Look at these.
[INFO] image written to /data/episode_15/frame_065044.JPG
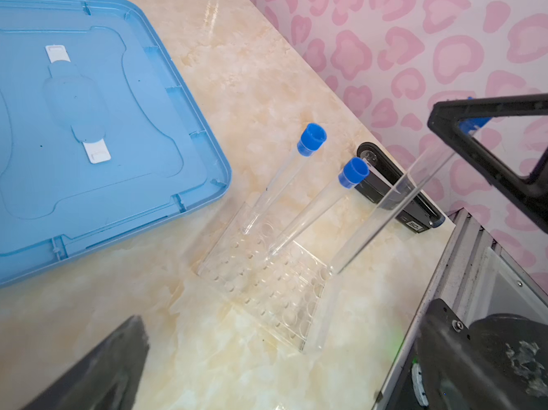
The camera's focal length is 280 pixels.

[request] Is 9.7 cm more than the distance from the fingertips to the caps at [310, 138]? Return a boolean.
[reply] False
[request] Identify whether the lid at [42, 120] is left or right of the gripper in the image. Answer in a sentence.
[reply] I'm going with left.
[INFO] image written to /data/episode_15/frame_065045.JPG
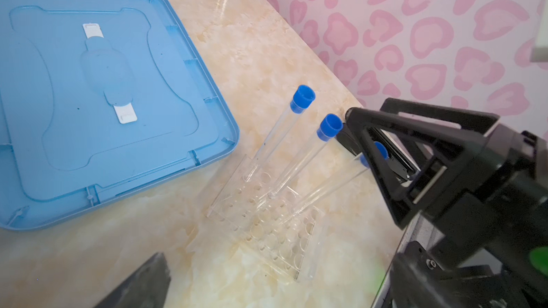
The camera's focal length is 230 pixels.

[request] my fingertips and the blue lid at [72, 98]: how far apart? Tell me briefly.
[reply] Looks like 30.6 cm.
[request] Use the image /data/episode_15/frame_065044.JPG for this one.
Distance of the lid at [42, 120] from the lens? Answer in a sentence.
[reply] I'd say 28.1 cm.
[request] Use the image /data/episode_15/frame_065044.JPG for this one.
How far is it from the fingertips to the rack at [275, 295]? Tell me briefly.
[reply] Approximately 21.0 cm.
